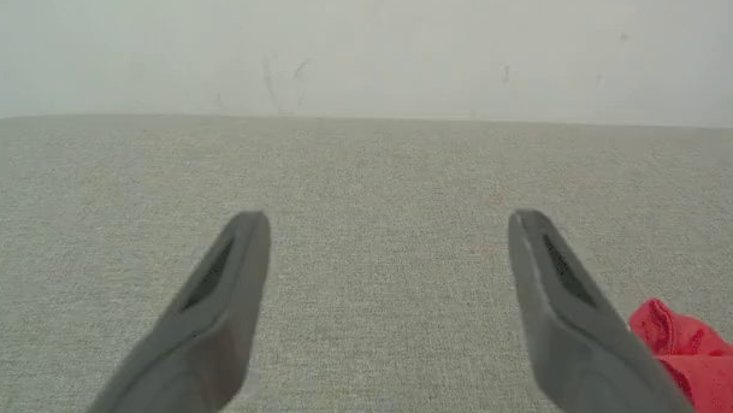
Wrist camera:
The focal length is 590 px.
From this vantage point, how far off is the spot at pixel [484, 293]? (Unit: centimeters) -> about 29.7 centimeters
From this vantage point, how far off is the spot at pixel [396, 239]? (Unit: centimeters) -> about 33.6 centimeters
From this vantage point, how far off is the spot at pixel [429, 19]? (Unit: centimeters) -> about 61.5 centimeters
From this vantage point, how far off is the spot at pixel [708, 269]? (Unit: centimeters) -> about 31.1 centimeters
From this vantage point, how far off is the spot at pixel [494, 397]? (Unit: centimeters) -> about 25.0 centimeters
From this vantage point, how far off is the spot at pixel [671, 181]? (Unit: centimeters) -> about 39.4 centimeters
